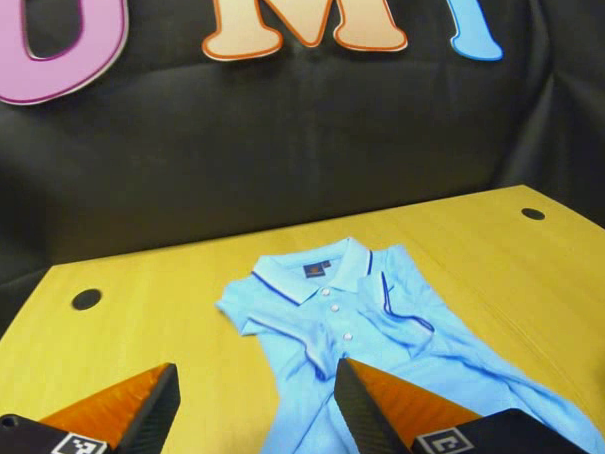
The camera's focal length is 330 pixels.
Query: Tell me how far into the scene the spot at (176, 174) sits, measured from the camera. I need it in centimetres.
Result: Looking through the camera, the spot at (176, 174) is about 45.5 centimetres away.
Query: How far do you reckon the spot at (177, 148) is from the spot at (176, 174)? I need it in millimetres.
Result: Between the spot at (177, 148) and the spot at (176, 174), the distance is 47 millimetres.
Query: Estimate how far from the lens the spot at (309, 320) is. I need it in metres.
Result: The camera is separated from the spot at (309, 320) by 0.342 metres.
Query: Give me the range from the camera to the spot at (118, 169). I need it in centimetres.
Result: The distance from the camera to the spot at (118, 169) is 41.9 centimetres.
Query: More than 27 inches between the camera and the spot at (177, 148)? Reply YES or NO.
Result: NO
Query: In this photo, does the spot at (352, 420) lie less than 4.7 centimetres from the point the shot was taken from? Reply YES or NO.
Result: NO
